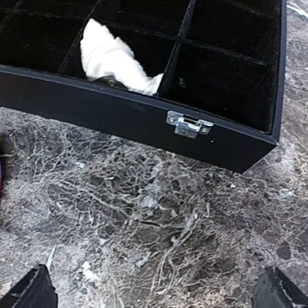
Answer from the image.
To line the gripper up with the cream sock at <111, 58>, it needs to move 3.8 cm to the left.
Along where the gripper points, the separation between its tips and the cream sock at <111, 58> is 20.0 cm.
